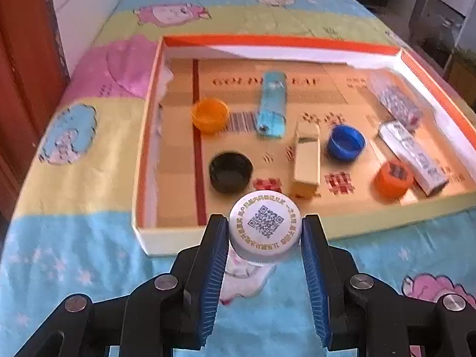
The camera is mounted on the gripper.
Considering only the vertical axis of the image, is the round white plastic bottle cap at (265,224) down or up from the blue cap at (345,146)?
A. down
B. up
A
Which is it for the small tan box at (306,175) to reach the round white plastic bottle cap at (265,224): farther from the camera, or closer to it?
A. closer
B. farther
A
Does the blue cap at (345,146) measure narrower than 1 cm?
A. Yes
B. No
B
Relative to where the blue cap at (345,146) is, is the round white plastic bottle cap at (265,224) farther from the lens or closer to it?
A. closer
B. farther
A
